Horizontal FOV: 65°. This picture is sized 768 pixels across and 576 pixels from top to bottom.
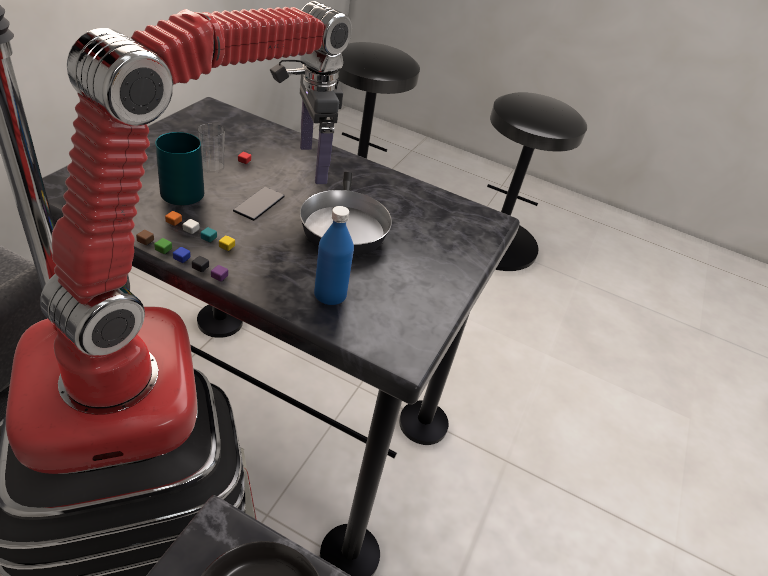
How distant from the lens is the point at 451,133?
3.79 m

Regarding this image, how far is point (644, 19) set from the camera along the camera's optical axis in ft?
9.77

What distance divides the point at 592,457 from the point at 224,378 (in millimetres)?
1385

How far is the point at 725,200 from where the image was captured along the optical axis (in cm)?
327.7

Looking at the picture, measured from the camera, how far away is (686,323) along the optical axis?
112.79 inches

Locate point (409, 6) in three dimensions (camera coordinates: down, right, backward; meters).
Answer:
(-1.625, 0.147, -3.465)

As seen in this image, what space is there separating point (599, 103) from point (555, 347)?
150.8cm

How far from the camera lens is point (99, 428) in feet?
3.50

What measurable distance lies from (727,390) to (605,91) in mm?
1668

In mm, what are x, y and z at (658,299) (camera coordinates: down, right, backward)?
(57, 1359, -2971)

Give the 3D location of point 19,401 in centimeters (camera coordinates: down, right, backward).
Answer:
(20.5, -65.8, -108.3)

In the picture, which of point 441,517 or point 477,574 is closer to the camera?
point 477,574

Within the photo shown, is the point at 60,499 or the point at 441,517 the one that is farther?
the point at 441,517

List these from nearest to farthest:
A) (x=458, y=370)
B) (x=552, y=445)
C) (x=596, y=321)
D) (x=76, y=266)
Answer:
(x=76, y=266)
(x=552, y=445)
(x=458, y=370)
(x=596, y=321)

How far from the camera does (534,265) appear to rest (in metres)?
3.02

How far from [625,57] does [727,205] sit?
3.247ft

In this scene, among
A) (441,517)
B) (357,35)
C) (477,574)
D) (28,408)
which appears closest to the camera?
(28,408)

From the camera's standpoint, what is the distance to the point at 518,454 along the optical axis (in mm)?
2165

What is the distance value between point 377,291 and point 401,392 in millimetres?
258

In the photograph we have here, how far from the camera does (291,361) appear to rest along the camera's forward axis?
2.33 m

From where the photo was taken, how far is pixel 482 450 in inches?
84.81

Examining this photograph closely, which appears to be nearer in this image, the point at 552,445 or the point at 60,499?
the point at 60,499

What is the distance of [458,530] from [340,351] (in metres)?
1.03
